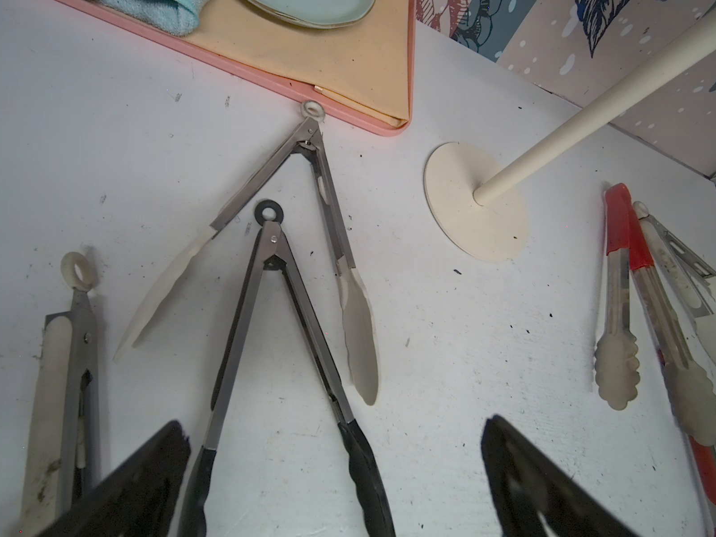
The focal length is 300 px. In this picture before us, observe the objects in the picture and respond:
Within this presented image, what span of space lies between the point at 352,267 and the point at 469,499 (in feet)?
0.616

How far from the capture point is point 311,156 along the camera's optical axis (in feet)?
0.886

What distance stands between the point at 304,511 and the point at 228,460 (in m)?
0.058

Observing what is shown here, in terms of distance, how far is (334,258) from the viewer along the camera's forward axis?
25.7cm

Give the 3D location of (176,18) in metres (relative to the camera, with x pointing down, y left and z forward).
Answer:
(-0.197, 0.153, 0.236)

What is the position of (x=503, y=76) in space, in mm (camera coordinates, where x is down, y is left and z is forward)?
(-269, -214, 468)

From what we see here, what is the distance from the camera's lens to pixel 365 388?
0.217 meters

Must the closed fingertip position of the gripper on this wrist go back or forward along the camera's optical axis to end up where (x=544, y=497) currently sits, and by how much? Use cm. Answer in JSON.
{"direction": "back", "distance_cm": 2.4}

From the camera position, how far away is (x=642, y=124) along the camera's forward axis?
24.45 inches

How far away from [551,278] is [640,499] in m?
0.206

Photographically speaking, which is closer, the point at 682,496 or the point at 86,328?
the point at 86,328

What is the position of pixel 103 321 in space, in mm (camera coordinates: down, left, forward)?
(31, 159, 174)

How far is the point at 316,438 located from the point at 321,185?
7.25 inches

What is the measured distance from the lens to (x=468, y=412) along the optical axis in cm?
26.6

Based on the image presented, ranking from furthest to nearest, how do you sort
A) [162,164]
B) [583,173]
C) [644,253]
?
1. [583,173]
2. [644,253]
3. [162,164]

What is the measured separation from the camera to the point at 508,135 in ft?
1.386

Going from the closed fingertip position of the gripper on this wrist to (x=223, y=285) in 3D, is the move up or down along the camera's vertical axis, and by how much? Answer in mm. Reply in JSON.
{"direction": "up", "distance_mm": 37}

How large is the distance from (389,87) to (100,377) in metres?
0.354

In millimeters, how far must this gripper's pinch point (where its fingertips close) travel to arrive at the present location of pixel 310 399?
126

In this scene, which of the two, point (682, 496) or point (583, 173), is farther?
point (583, 173)

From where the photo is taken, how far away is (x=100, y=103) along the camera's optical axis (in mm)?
211

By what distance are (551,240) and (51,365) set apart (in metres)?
0.466

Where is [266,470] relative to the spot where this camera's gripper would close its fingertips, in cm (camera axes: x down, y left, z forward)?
(7.2, 4.9, 9.3)

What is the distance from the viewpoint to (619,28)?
0.488 m

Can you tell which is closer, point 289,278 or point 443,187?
point 289,278

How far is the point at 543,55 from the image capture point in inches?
19.99

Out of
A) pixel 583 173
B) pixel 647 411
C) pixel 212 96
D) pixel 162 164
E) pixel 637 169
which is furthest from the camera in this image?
pixel 637 169
